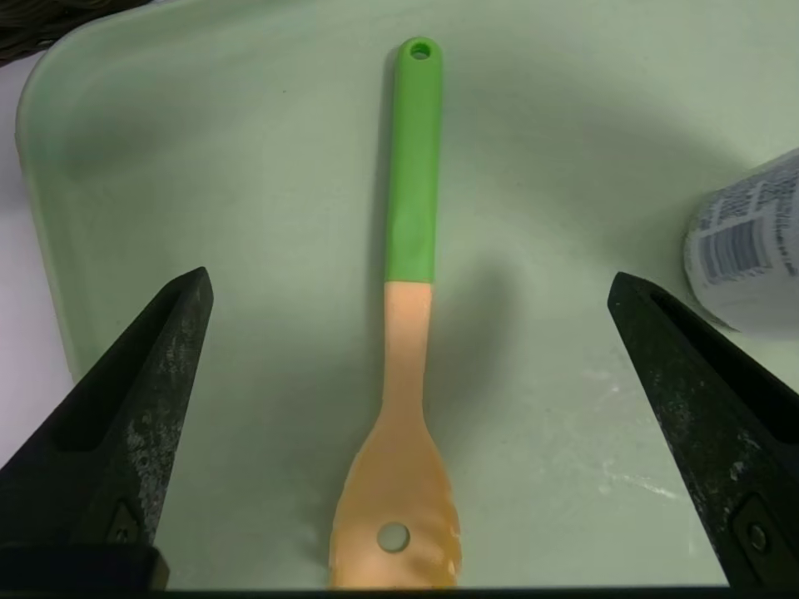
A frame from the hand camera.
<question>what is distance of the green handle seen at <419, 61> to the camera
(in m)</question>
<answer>about 0.161 m</answer>
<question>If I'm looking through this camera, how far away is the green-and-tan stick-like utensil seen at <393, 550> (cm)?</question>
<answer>about 14.8 cm</answer>
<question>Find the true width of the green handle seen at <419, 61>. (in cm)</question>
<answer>about 1.4 cm</answer>
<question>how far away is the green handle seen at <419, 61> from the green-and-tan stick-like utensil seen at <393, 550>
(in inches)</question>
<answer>about 5.6 in</answer>
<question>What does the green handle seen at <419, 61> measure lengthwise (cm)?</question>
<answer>about 7.5 cm</answer>
